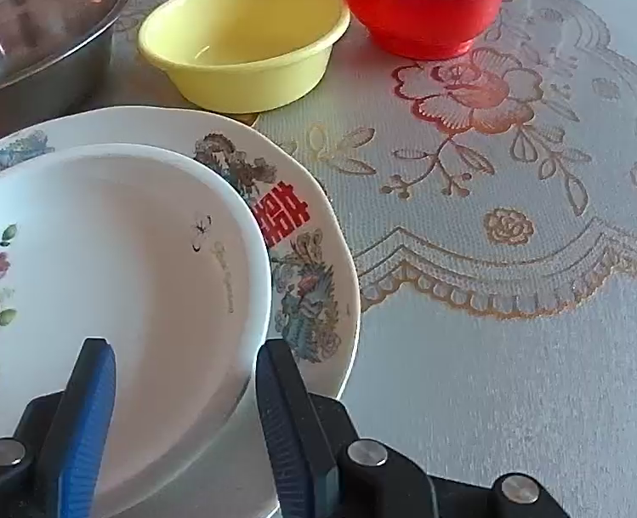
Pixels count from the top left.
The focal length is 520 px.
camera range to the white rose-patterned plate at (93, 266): 18.6cm
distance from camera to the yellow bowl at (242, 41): 30.1cm
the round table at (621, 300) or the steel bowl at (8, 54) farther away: the steel bowl
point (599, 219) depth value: 21.4cm
